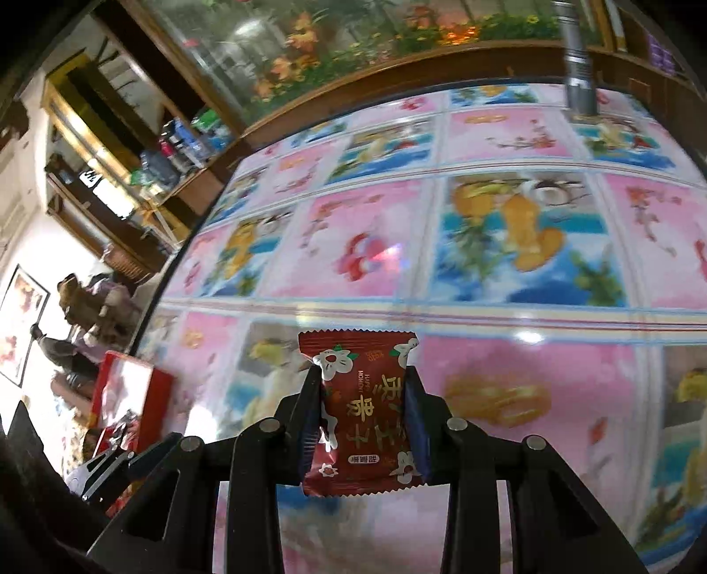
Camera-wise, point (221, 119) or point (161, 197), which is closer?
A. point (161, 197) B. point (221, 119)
B

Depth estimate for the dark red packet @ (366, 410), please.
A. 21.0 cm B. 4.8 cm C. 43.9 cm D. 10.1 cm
D

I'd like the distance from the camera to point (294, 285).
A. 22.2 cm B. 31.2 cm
A

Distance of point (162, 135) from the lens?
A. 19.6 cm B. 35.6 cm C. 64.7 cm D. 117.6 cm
D

